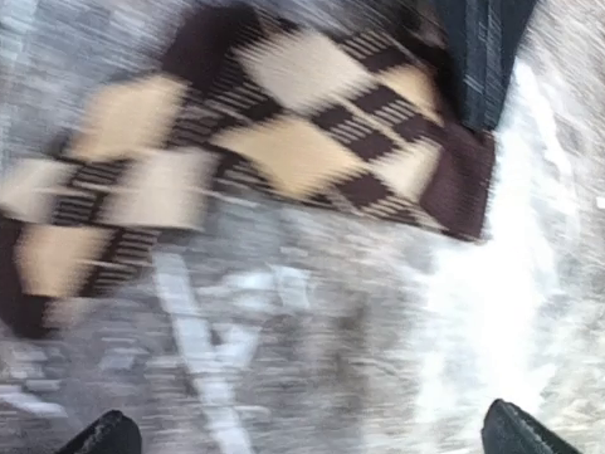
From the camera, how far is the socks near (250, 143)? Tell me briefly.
The distance between the lens and the socks near (250, 143) is 173mm.
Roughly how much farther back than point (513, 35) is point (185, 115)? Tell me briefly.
Depth-wise, point (185, 115) exceeds point (513, 35) by 58mm.
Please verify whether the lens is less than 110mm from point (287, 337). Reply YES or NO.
NO
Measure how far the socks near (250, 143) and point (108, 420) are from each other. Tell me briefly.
The 3D distance between the socks near (250, 143) and point (108, 420) comes to 120mm.
